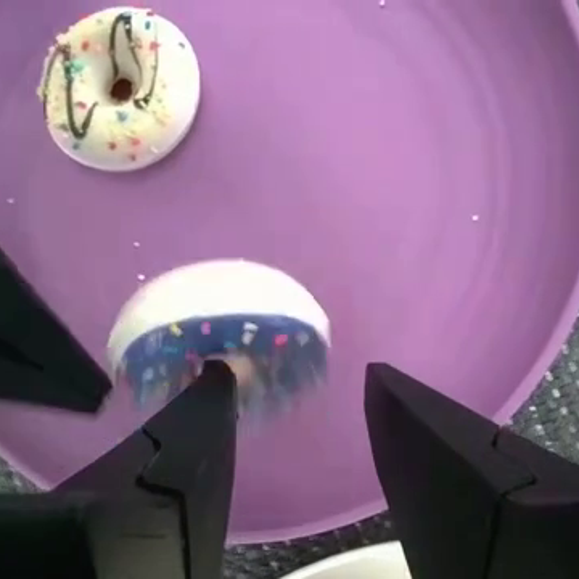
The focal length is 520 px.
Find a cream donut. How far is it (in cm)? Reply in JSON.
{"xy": [118, 89], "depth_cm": 15.3}
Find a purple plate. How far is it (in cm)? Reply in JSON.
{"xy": [386, 168], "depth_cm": 14.7}
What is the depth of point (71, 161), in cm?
16.5
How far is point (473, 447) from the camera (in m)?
0.07
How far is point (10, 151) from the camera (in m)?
0.17
